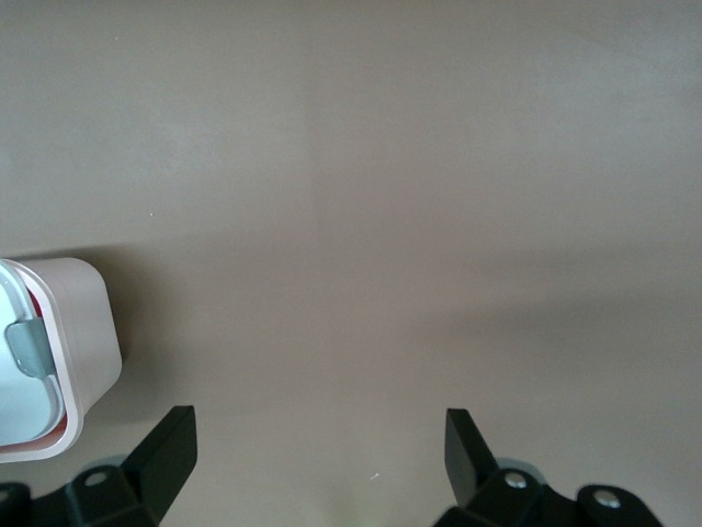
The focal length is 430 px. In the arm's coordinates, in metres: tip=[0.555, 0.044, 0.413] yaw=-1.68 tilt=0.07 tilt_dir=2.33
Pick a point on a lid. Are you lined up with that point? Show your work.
Lid: at (30, 394)
Going straight down, the gripper lands at: (357, 256)
Offset right in the image: about -0.344 m
Offset up in the image: about -0.120 m
Image right, in the arm's axes = (cos(yaw), sin(yaw)) = (cos(-1.68), sin(-1.68)) = (-0.109, -0.994)
Image up, in the arm's axes = (-sin(yaw), cos(yaw)) = (0.994, -0.109)
Move = offset right * image right + offset up * image up = -0.344 * (-0.109, -0.994) + (-0.120) * (0.994, -0.109) = (-0.082, 0.355) m
Target = tip + move = (0.555, 0.044) + (-0.082, 0.355) = (0.473, 0.399) m
Length of the move = sqrt((-0.082)^2 + 0.355^2) = 0.364 m
Lined up (within 0.02 m)? 0.364 >= 0.02, so no
